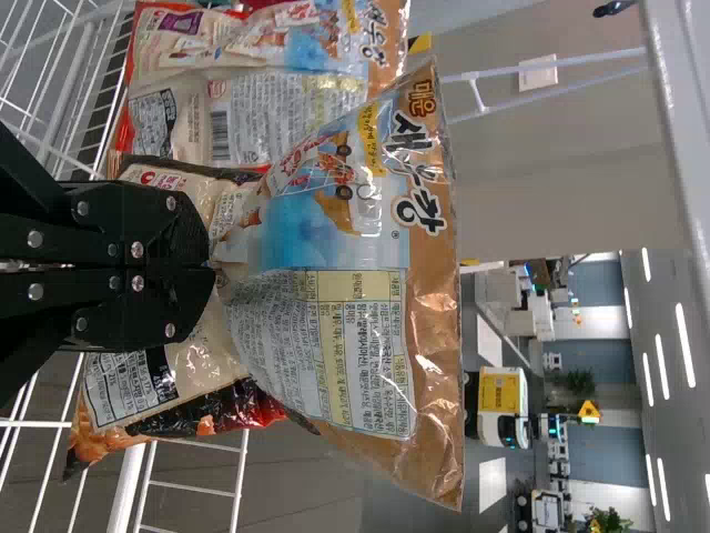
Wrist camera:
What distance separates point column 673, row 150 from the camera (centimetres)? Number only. 21.9
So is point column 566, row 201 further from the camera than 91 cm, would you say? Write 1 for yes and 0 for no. 1
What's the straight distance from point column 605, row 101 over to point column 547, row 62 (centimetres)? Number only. 22.8
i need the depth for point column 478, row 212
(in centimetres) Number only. 165.3
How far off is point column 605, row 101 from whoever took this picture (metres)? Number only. 1.291
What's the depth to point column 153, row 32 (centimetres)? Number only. 31.3
